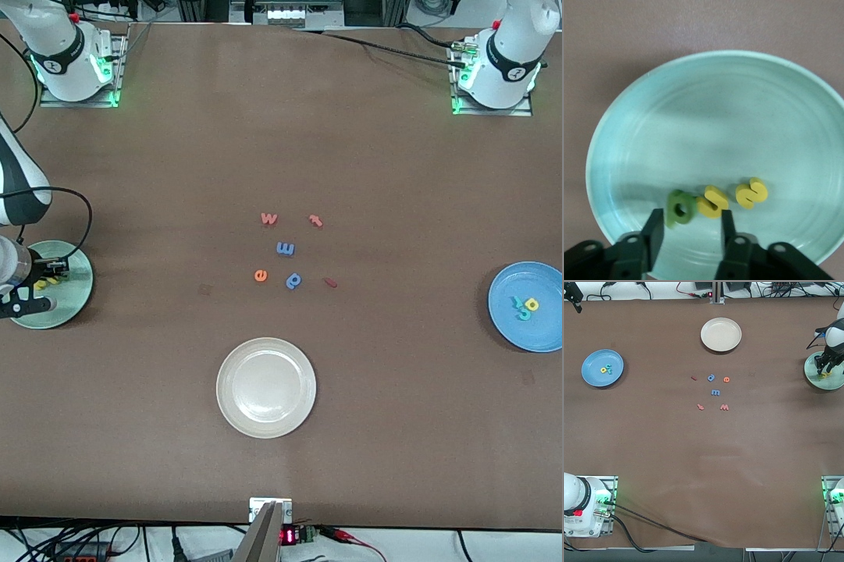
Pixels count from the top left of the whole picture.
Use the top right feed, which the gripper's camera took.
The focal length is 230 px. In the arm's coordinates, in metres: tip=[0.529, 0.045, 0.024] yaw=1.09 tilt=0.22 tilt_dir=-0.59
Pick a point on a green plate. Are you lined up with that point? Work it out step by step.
Green plate: pixel (766, 129)
Spot straight below the gripper: (695, 207)
Gap right in the image ≈ 0.053 m
Gap up in the image ≈ 0.064 m
Image right, in the arm's axes = (cos(yaw), sin(yaw)) = (cos(1.09), sin(1.09)) = (0.462, 0.887)
Image up, in the arm's axes = (-sin(yaw), cos(yaw)) = (-0.887, 0.462)
Move = gap right × image right + gap up × image up = 0.053 × (0.462, 0.887) + 0.064 × (-0.887, 0.462) = (-0.032, 0.077) m
New position = tip + move = (0.529, 0.045) + (-0.032, 0.077) = (0.497, 0.122) m
Distance to move = √((-0.032)² + 0.077²) = 0.083 m
Lined up (within 0.02 m)? 0.083 ≥ 0.02, so no
